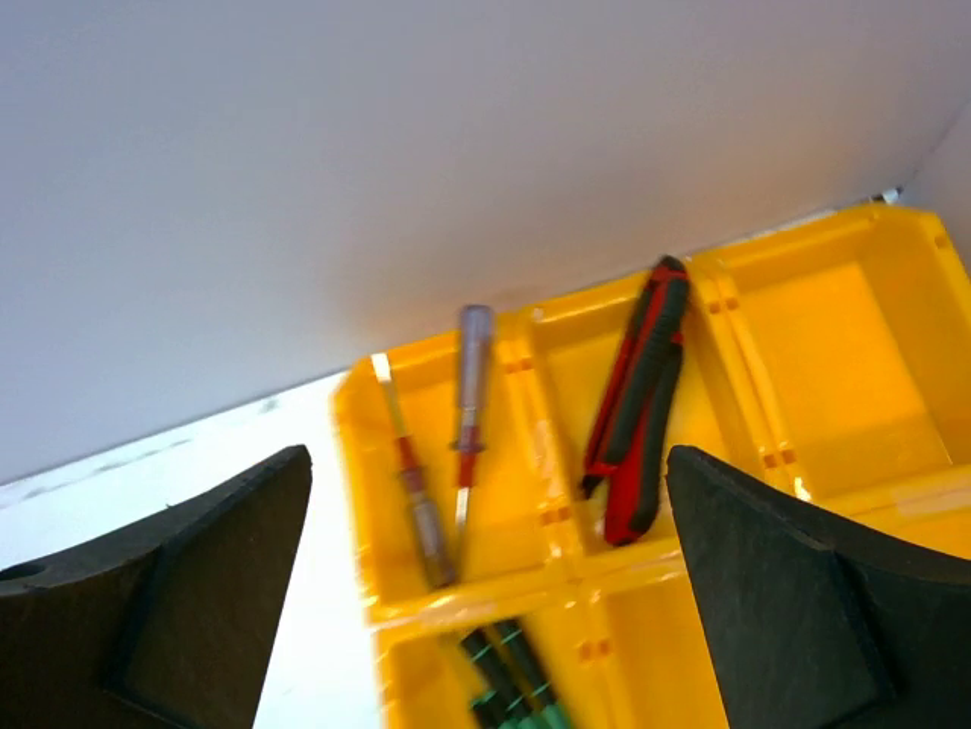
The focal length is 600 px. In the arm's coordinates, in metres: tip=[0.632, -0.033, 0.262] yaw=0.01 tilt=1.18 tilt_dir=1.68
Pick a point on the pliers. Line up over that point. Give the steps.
Pliers: pixel (625, 448)
Where the gripper would land: (573, 522)
Offset right in the picture ≈ 0.030 m
Offset up in the picture ≈ 0.046 m
Picture right, in the arm's axes = (cos(yaw), sin(yaw)) = (cos(0.01), sin(0.01)) = (1.000, 0.010)
Picture up, in the arm's axes = (-sin(yaw), cos(yaw)) = (-0.010, 1.000)
Move = offset right × picture right + offset up × picture up = 0.030 × (1.000, 0.010) + 0.046 × (-0.010, 1.000) = (0.030, 0.046) m
New position = tip + move = (0.632, -0.033) + (0.030, 0.046) = (0.662, 0.013) m
Distance to move = √(0.030² + 0.046²) = 0.055 m
Lined up to begin with (within 0.02 m)? 0.055 ≥ 0.02, so no
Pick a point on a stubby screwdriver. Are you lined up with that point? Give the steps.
Stubby screwdriver: pixel (477, 319)
Where the gripper would land: (573, 522)
Offset right in the picture ≈ -0.058 m
Offset up in the picture ≈ 0.131 m
Picture right, in the arm's axes = (cos(yaw), sin(yaw)) = (cos(0.01), sin(0.01)) = (1.000, 0.010)
Picture up, in the arm's axes = (-sin(yaw), cos(yaw)) = (-0.010, 1.000)
Move = offset right × picture right + offset up × picture up = -0.058 × (1.000, 0.010) + 0.131 × (-0.010, 1.000) = (-0.059, 0.130) m
New position = tip + move = (0.632, -0.033) + (-0.059, 0.130) = (0.573, 0.097) m
Distance to move = √((-0.059)² + 0.130²) = 0.143 m
Lined up (within 0.02 m)? 0.143 ≥ 0.02, so no
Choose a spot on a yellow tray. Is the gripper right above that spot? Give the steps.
Yellow tray: pixel (824, 383)
Where the gripper would land: (573, 522)
Offset right in the picture ≈ 0.160 m
Offset up in the picture ≈ 0.088 m
Picture right, in the arm's axes = (cos(yaw), sin(yaw)) = (cos(0.01), sin(0.01)) = (1.000, 0.010)
Picture up, in the arm's axes = (-sin(yaw), cos(yaw)) = (-0.010, 1.000)
Move = offset right × picture right + offset up × picture up = 0.160 × (1.000, 0.010) + 0.088 × (-0.010, 1.000) = (0.159, 0.090) m
New position = tip + move = (0.632, -0.033) + (0.159, 0.090) = (0.791, 0.057) m
Distance to move = √(0.159² + 0.090²) = 0.183 m
Lined up (within 0.02 m)? 0.183 ≥ 0.02, so no
